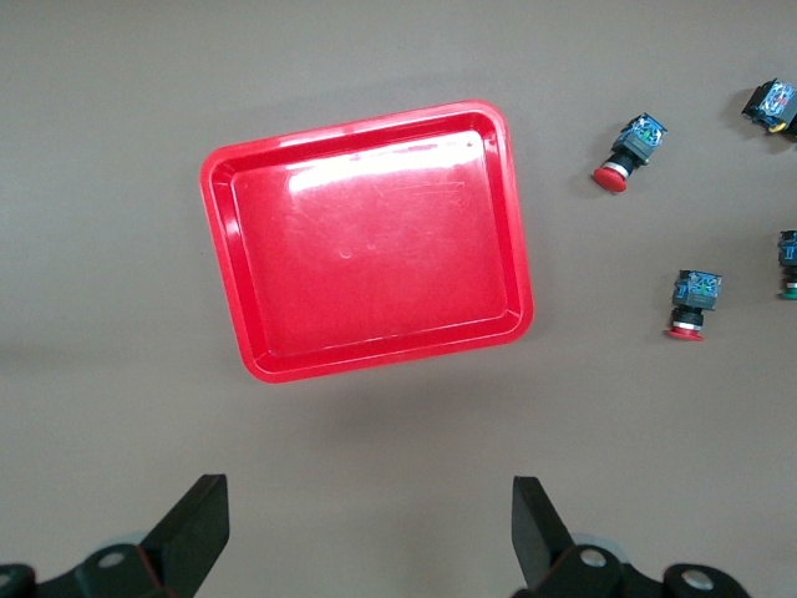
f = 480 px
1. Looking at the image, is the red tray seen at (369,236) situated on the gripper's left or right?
left
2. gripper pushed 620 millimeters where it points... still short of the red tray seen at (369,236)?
No.
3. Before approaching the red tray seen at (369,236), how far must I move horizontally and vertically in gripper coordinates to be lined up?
Left: 28 millimeters; up: 105 millimeters.
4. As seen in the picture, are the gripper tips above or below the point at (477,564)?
Above.
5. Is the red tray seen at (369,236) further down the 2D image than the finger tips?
No.
